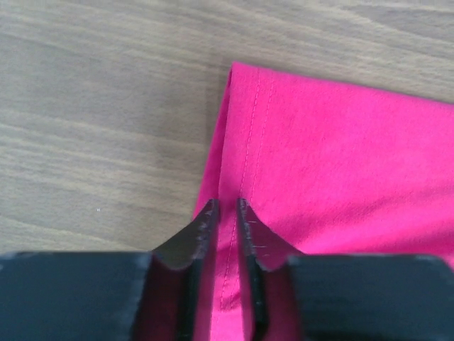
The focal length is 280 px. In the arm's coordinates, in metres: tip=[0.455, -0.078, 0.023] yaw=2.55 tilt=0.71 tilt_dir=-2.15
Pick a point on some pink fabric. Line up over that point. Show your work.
Pink fabric: pixel (342, 166)
Spot straight below the gripper: (226, 201)
Offset right in the picture ≈ 0.064 m
Offset up in the picture ≈ 0.020 m
Picture right, in the arm's axes = (cos(yaw), sin(yaw)) = (cos(2.55), sin(2.55)) = (-0.830, 0.558)
Picture up, in the arm's axes = (-sin(yaw), cos(yaw)) = (-0.558, -0.830)
Move = offset right × picture right + offset up × picture up = 0.064 × (-0.830, 0.558) + 0.020 × (-0.558, -0.830) = (-0.064, 0.019) m
Target = tip + move = (0.455, -0.078) + (-0.064, 0.019) = (0.391, -0.059) m
Distance to move = √((-0.064)² + 0.019²) = 0.067 m
Already lined up (within 0.02 m)? 0.067 ≥ 0.02, so no
